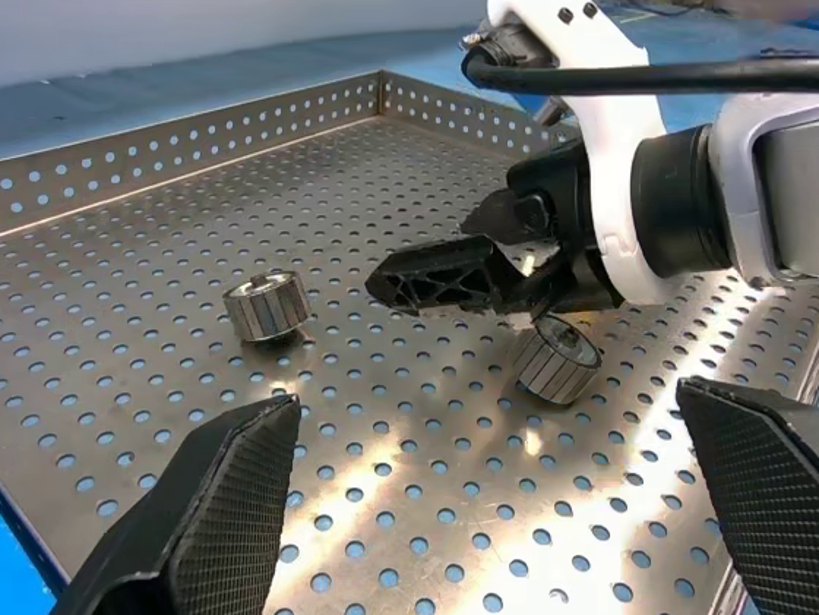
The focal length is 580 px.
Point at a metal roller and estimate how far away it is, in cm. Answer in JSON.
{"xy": [268, 305], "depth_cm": 25.4}
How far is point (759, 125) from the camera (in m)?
0.152
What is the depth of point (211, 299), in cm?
28.5
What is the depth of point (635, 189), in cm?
18.2
